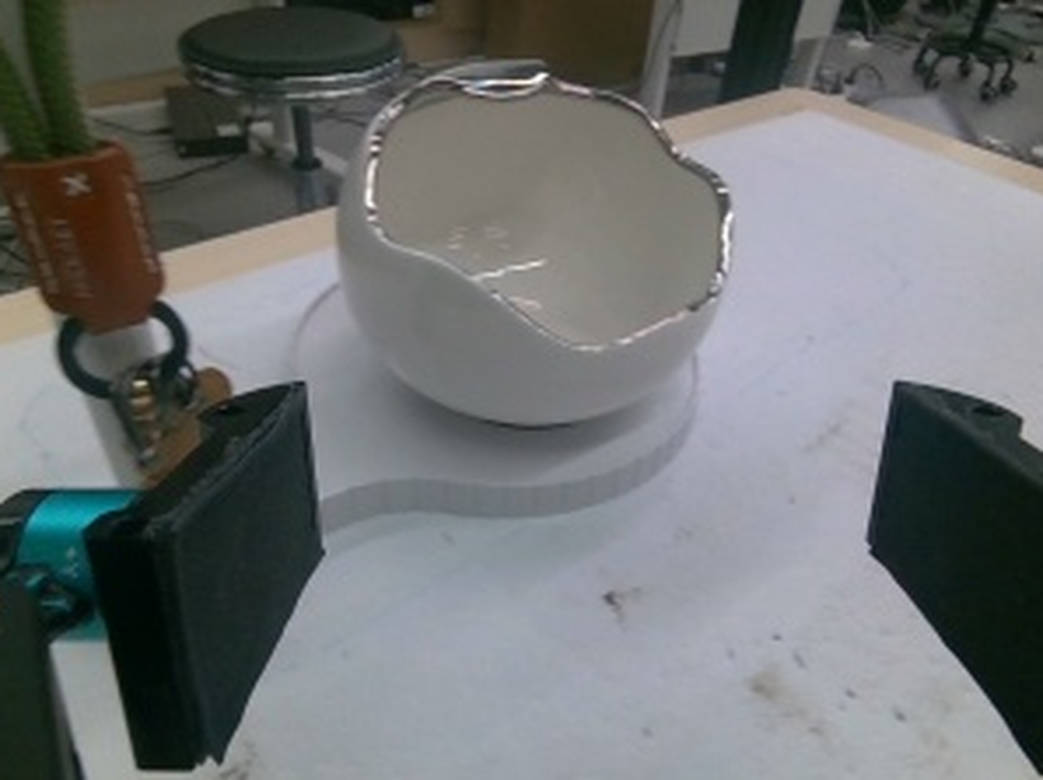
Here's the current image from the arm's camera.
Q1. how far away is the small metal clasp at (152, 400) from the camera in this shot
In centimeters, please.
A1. I'd estimate 17.4 cm.

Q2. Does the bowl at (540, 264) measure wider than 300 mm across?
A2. no

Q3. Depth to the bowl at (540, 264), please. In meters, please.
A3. About 0.322 m from the camera.

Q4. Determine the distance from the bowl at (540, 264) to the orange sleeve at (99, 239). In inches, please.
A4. They're about 7.8 in apart.

